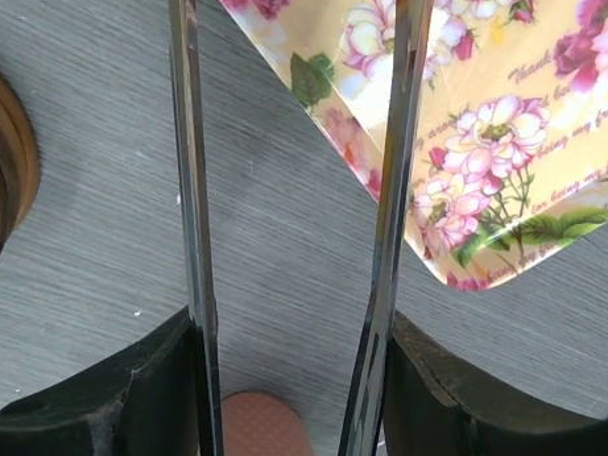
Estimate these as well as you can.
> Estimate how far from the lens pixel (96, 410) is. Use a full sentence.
In this image, the depth of pixel (96, 410) is roughly 0.069 m.
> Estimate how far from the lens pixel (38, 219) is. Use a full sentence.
In this image, the depth of pixel (38, 219) is roughly 0.200 m.
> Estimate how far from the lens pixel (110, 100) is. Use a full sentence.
In this image, the depth of pixel (110, 100) is roughly 0.181 m.
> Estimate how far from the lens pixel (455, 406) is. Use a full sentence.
In this image, the depth of pixel (455, 406) is roughly 0.075 m.
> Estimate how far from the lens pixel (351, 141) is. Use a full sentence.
In this image, the depth of pixel (351, 141) is roughly 0.184 m.
